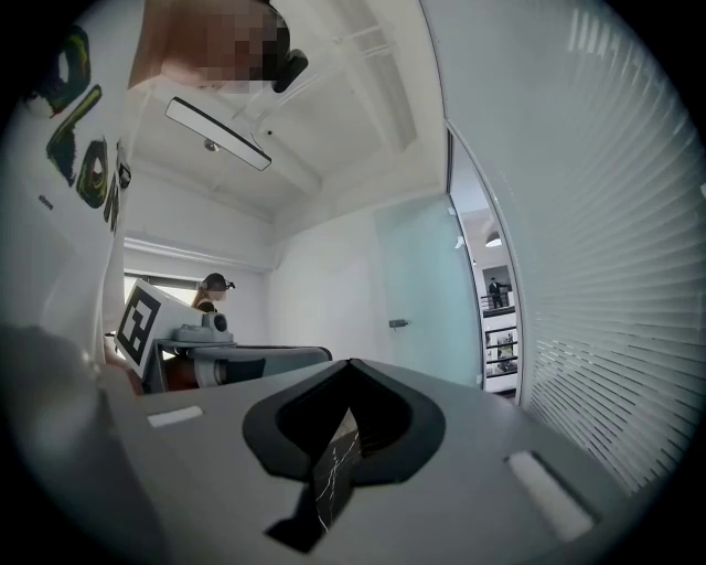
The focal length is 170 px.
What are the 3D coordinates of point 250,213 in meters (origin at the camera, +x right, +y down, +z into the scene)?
(-1.924, -1.223, 2.717)

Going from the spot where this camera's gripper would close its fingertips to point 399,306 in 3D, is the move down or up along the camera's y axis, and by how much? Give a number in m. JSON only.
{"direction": "down", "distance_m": 0.250}

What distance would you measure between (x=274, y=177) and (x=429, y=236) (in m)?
2.504

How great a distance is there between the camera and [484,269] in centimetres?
237.7

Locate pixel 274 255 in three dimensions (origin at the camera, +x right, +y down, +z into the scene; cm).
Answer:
(-145.4, -42.5, 286.3)

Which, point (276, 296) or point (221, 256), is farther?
point (276, 296)

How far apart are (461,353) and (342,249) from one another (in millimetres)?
1869

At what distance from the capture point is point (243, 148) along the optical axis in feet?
4.019

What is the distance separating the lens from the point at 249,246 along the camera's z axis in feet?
8.525

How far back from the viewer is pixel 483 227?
7.256ft

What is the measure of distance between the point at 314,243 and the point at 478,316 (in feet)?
7.539

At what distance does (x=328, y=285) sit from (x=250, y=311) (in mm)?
1508

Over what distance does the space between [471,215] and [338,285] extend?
2.040 m

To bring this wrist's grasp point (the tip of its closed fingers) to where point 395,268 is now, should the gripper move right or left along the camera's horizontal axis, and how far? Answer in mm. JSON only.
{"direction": "right", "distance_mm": 484}

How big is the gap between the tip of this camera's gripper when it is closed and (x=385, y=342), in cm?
183.1

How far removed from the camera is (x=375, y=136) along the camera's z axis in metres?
2.034

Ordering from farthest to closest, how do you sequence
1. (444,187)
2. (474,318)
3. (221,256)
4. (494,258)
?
(494,258) → (221,256) → (444,187) → (474,318)

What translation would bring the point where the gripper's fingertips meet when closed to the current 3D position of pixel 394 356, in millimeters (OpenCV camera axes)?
(458, 812, 1597)

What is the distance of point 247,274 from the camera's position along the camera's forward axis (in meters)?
2.640

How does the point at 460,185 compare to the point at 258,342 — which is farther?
the point at 258,342

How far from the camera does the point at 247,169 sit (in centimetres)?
201.3

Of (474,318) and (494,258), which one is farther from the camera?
(494,258)

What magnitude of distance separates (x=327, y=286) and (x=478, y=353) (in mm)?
1955

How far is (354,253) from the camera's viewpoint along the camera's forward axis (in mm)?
2113

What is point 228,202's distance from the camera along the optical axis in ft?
7.662

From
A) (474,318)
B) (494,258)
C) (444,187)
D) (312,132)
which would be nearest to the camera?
(474,318)

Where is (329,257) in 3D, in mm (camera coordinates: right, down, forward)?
(-337, -292, 2285)
